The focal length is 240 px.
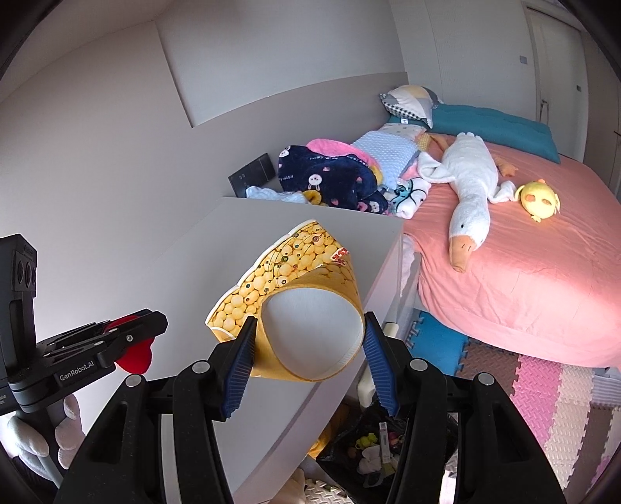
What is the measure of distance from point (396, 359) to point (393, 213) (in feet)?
2.42

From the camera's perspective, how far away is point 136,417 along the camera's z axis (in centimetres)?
4.3

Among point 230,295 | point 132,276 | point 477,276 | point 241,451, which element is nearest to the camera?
point 230,295

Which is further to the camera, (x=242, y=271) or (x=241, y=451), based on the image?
(x=242, y=271)

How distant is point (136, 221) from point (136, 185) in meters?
0.08

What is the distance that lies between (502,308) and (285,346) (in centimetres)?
87.5

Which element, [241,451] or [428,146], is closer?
[241,451]

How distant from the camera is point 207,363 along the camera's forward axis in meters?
0.07

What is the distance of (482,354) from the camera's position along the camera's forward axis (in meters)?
0.76

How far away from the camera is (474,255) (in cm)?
62.6

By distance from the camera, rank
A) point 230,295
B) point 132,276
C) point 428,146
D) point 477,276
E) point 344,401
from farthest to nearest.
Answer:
1. point 428,146
2. point 344,401
3. point 477,276
4. point 132,276
5. point 230,295

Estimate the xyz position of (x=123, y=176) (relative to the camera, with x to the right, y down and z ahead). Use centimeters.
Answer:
(-41.1, -17.2, 39.1)

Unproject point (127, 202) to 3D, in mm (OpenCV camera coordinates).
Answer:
(-411, -117, 416)

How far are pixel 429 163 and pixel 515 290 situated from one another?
0.62 meters

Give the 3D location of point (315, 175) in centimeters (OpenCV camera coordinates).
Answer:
(1.4, -21.0, 63.8)

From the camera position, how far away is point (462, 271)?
60.6 centimetres

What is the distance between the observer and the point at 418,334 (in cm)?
94.8

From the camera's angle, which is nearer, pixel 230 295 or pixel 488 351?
pixel 230 295

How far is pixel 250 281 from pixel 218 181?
562mm

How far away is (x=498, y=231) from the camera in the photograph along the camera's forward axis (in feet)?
2.10

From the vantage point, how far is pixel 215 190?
616 millimetres

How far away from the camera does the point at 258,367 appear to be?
0.336 ft

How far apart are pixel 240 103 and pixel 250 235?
447 mm
